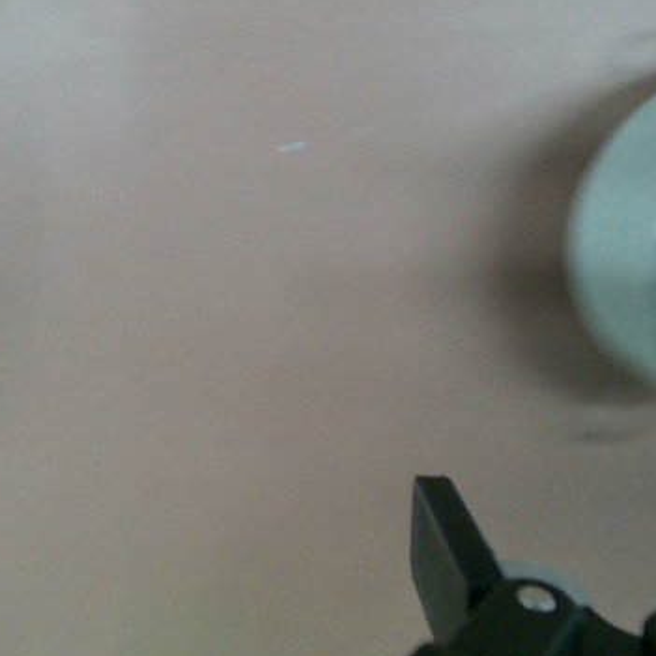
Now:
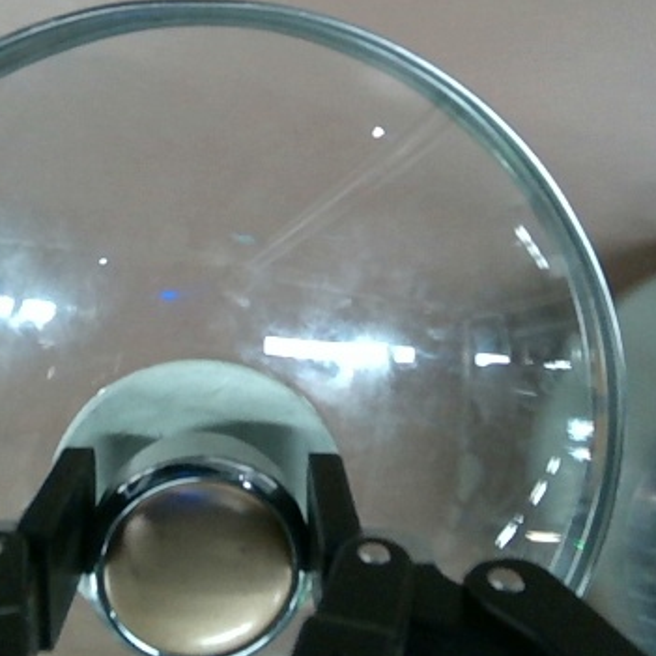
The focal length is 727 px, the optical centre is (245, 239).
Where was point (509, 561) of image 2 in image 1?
on the gripper
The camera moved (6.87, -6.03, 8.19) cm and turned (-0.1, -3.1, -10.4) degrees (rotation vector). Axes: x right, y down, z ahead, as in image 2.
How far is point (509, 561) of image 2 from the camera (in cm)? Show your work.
Same point in image 1: it moves with the camera, so can't triangulate
Depth: about 11.1 cm
